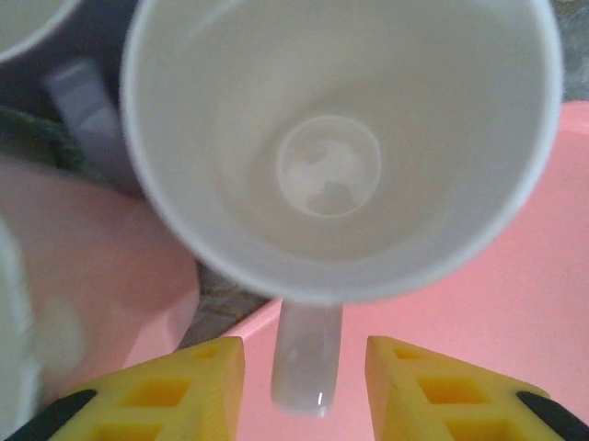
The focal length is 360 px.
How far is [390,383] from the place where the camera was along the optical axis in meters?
0.068

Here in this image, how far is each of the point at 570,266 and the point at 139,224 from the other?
0.173 m

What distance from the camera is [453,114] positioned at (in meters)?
0.091

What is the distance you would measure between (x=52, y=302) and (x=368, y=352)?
0.068m

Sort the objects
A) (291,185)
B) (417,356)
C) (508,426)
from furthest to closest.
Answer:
(291,185), (417,356), (508,426)

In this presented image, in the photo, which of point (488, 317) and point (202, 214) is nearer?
point (202, 214)

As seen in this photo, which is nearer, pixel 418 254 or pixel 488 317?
pixel 418 254

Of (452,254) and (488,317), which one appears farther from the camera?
(488,317)

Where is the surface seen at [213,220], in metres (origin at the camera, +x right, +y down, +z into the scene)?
(-0.019, 0.000, 0.081)

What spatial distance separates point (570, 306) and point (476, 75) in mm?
128

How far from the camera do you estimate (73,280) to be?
0.072m

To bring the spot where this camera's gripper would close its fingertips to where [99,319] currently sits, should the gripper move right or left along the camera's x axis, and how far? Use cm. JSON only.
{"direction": "left", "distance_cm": 4.4}

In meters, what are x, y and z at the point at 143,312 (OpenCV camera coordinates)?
(-0.042, 0.025, 0.096)

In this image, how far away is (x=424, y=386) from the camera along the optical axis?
6.8cm

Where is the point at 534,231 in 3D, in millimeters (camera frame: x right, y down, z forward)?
(102, 5, 156)

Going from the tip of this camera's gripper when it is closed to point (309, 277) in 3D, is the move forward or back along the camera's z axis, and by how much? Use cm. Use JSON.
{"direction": "back", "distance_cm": 2.1}

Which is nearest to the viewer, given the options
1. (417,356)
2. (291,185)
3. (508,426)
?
(508,426)

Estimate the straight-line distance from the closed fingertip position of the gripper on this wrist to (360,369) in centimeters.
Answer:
8.0

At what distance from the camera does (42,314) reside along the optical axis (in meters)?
0.062

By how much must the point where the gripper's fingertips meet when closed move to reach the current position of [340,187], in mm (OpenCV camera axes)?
(15, -48, 52)

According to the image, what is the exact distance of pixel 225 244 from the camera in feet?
0.246

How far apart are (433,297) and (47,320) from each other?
0.142 metres

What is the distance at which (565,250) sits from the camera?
15.5cm

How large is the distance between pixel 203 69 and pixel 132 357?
0.075 metres

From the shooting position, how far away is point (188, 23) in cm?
7.8

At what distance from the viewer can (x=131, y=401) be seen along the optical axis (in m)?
0.064
